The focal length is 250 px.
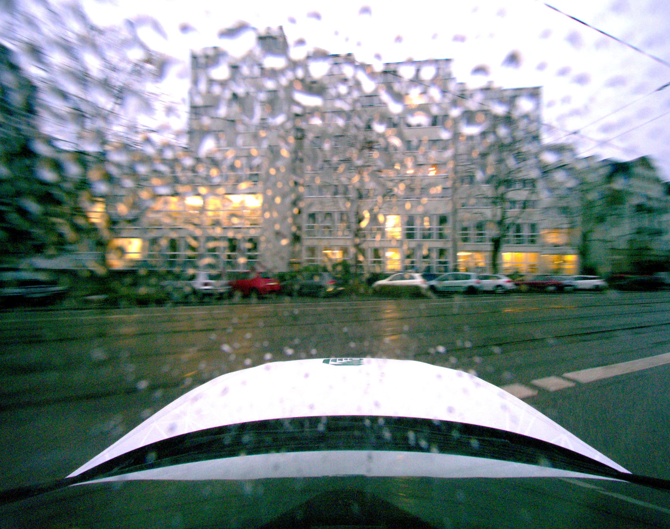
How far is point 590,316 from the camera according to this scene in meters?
8.49

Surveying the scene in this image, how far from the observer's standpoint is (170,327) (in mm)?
6177

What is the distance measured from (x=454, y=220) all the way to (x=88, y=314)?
29.3 meters

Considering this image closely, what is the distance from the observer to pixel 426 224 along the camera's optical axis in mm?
32512

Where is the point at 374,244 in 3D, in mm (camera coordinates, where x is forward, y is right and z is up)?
(28662, 3973, 2088)

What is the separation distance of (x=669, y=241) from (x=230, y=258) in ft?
232

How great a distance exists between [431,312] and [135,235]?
83.8ft

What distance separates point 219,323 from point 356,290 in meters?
10.5

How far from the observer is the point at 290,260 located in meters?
27.3

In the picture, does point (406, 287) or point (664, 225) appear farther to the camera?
point (664, 225)

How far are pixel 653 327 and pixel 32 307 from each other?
2002 cm

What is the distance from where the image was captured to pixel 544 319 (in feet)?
25.7

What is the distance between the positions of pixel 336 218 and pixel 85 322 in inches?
893

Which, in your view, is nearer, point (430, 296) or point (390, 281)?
point (430, 296)

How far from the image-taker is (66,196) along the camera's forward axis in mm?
14592

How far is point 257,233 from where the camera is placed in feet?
69.0

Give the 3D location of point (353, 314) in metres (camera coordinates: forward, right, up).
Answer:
(8.23, 0.47, -1.68)

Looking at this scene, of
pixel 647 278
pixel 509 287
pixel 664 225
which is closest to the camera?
pixel 509 287

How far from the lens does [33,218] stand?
44.8ft

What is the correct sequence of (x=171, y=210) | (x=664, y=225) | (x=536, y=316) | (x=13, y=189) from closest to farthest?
(x=536, y=316) → (x=13, y=189) → (x=171, y=210) → (x=664, y=225)

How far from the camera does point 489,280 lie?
18723mm

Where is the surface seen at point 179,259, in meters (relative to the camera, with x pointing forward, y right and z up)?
(21.80, -13.90, 0.32)

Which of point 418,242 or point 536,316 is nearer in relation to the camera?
point 536,316
